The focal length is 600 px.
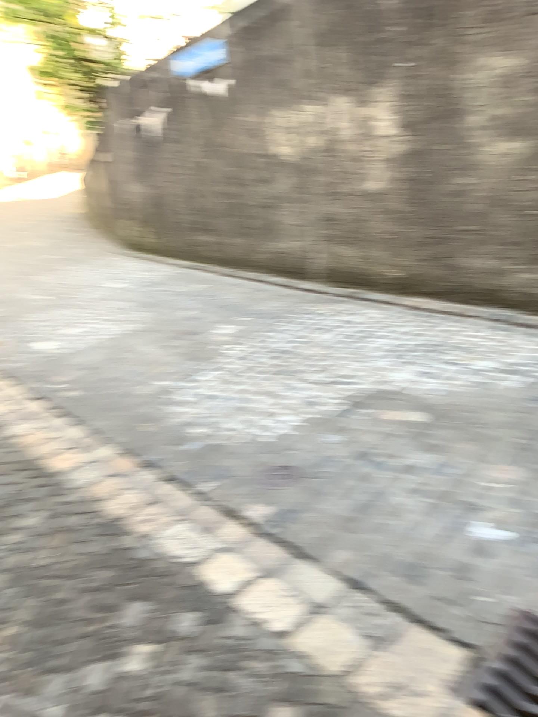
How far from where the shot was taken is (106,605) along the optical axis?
1.88 m

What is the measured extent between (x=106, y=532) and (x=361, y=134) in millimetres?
3592

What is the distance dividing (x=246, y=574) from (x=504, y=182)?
119 inches

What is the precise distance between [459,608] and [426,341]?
2184 millimetres

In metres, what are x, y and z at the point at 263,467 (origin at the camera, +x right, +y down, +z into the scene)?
(-0.03, 0.48, 2.57)

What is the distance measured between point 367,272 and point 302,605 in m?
3.51

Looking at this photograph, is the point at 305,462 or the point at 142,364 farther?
the point at 142,364

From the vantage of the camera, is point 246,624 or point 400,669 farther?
point 246,624

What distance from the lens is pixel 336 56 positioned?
465cm

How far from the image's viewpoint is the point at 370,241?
15.7ft

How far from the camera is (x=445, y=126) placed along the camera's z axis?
4012mm

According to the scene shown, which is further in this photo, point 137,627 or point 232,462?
point 232,462

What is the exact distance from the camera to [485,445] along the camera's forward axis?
248cm

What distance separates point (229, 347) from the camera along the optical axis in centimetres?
409

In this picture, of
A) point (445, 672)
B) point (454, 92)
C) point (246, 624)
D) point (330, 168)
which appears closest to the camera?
point (445, 672)

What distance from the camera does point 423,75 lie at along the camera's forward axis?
407 cm

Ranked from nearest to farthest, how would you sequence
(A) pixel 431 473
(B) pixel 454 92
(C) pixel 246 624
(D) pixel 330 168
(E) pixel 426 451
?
(C) pixel 246 624 < (A) pixel 431 473 < (E) pixel 426 451 < (B) pixel 454 92 < (D) pixel 330 168

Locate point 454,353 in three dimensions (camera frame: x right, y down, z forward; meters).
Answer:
(1.07, -0.02, 3.46)

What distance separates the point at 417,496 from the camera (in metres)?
2.22

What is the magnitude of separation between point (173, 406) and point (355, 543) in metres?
1.59

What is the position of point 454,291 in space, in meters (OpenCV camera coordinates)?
(1.31, -0.46, 4.25)

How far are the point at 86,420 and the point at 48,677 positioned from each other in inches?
69.7

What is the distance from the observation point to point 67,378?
3.99 meters
